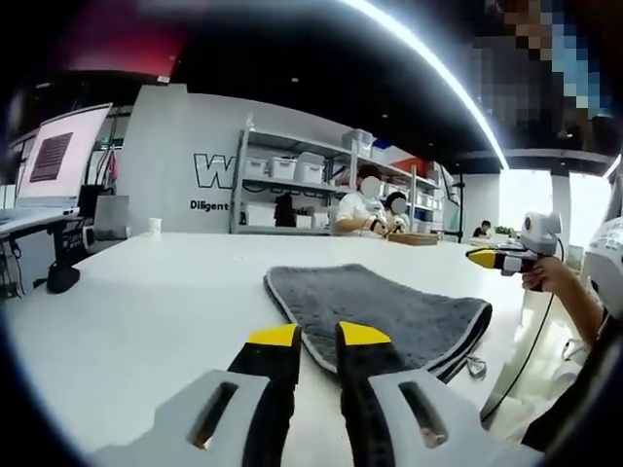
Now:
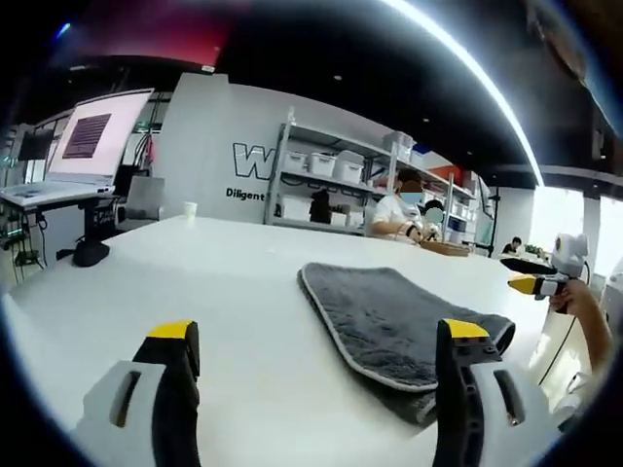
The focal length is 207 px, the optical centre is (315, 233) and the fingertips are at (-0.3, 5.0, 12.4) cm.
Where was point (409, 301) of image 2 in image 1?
[377, 294]
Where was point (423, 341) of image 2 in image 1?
[395, 332]
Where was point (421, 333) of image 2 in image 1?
[391, 325]
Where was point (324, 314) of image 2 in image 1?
[291, 316]
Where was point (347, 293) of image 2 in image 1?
[312, 293]
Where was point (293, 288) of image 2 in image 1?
[259, 293]
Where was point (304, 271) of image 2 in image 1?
[269, 276]
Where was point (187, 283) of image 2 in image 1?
[157, 299]
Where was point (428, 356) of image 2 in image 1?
[404, 347]
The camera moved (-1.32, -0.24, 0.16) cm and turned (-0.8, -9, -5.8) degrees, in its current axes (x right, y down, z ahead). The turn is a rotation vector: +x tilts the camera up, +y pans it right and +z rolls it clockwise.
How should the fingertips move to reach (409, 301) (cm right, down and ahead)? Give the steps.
Same point in image 1: (377, 294)
Lens distortion: too large to triangulate
Estimated depth ≈ 30.4 cm
Right of the camera ≈ 15.7 cm
Down from the camera ≈ 11.2 cm
Offset = (right, down, depth) - fingertips = (15.7, 11.2, 30.4) - (-0.3, 5.0, 12.4) = (16.0, 6.2, 18.0) cm
If I closed now, would that point be between the fingertips? no
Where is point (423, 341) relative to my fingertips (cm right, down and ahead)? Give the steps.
Same point in image 1: (395, 332)
Lens distortion: too large to triangulate
Estimated depth ≈ 18.4 cm
Right of the camera ≈ 12.2 cm
Down from the camera ≈ 12.0 cm
Offset = (right, down, depth) - fingertips = (12.2, 12.0, 18.4) - (-0.3, 5.0, 12.4) = (12.5, 7.0, 6.0) cm
If I closed now, would that point be between the fingertips? no
